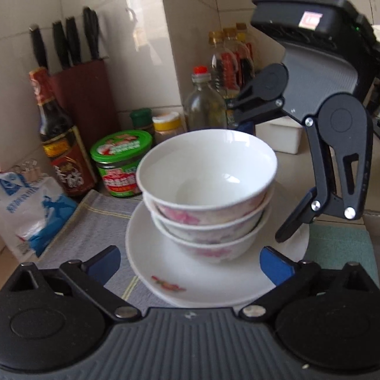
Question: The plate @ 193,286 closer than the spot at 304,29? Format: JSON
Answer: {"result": false}

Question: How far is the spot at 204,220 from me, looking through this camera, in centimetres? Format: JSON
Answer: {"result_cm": 13.0}

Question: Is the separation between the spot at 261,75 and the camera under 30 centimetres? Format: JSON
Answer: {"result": true}

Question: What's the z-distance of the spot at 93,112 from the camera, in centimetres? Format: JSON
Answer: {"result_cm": 34.3}

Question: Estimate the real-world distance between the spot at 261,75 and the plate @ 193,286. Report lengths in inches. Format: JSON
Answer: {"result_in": 8.1}

